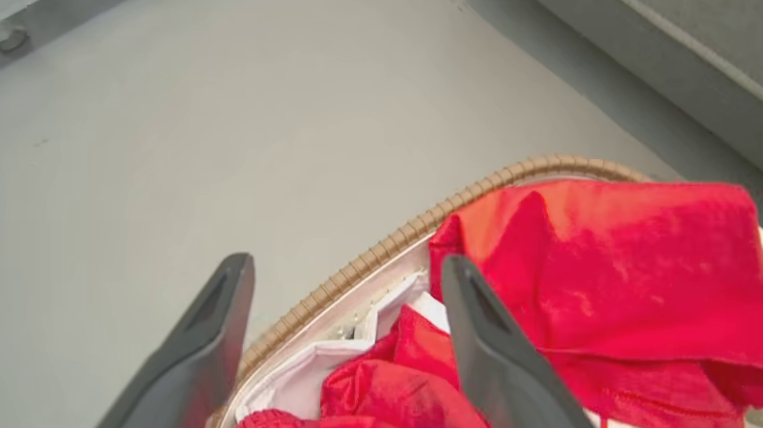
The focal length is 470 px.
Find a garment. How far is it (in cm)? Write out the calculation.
Pixel: (620, 262)
Edges: (612, 418), (619, 183)
Size in the image = sqrt((619 - 612)^2 + (418 - 183)^2) = 235 px
True size ≈ 11.9 cm
Depth = focal length * true size / size in the image = 470 * 11.9 / 235 = 23.8 cm
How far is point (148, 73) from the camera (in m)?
0.51
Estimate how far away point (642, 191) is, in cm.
22.8
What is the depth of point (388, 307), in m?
0.28
